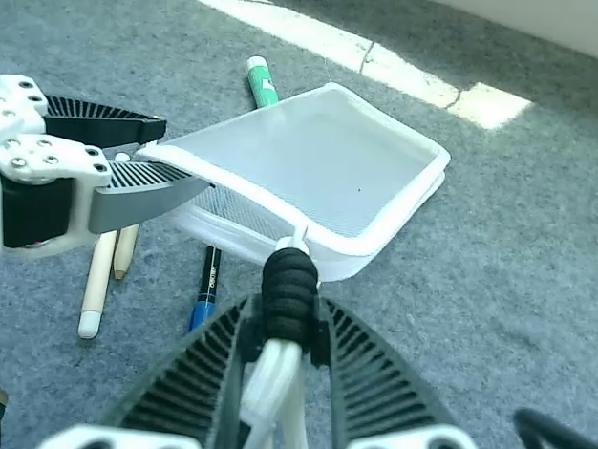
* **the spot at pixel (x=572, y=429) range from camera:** 253 mm.
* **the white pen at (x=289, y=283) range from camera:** 127 mm.
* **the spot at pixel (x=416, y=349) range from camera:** 276 mm.
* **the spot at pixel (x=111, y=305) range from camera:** 285 mm.
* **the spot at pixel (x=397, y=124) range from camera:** 351 mm.
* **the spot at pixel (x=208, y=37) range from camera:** 422 mm.
